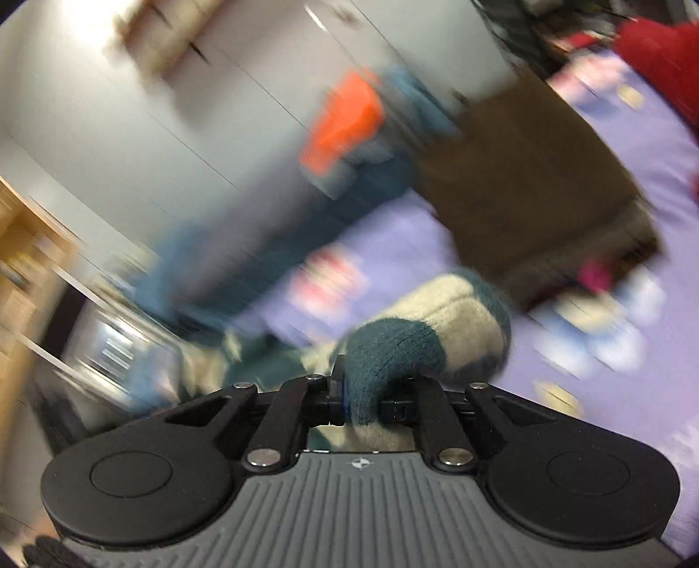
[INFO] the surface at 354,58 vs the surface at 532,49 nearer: The surface at 532,49.
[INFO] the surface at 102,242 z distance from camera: 2031 millimetres.
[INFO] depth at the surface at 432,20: 1042 millimetres.
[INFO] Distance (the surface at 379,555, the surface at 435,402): 49 millimetres.
